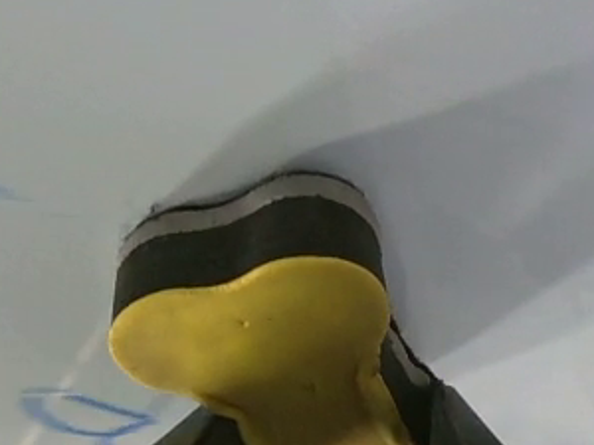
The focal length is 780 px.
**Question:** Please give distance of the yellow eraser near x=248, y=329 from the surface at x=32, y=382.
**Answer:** 5.4 centimeters

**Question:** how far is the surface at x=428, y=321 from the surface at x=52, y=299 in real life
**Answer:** 6.6 centimeters

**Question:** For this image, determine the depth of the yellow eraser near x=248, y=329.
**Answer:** 10.8 centimeters

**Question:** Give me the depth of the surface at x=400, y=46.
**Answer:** 10.5 centimeters

